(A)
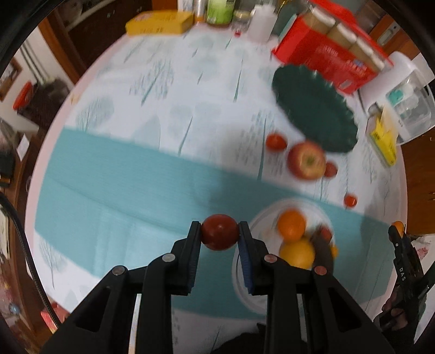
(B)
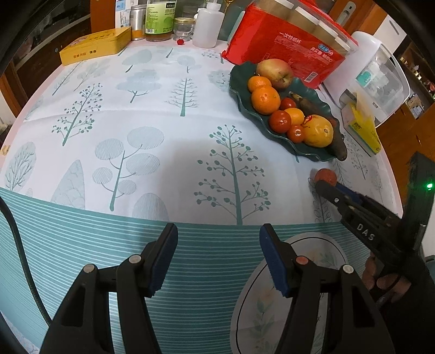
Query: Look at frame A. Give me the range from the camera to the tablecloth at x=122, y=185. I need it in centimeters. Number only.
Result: 22.3
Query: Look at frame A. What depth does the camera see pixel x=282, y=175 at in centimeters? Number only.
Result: 25.8
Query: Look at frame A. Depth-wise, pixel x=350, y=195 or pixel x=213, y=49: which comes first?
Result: pixel x=350, y=195
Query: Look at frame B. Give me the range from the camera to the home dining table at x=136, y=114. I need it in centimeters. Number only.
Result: 18.7
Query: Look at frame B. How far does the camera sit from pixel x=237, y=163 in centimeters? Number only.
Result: 19.4
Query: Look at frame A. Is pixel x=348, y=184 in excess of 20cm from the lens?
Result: yes
